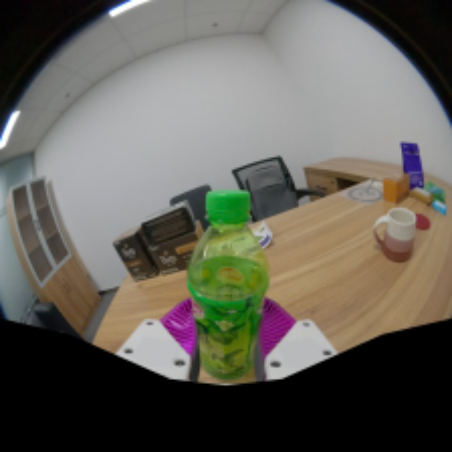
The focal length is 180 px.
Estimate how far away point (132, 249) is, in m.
0.449
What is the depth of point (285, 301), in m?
0.262
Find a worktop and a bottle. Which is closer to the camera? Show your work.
Worktop: pixel (333, 273), depth ≈ 27.0 cm
Bottle: pixel (227, 287), depth ≈ 8.9 cm
Comparison: 8.9 < 27.0
Answer: bottle
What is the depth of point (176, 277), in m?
0.448
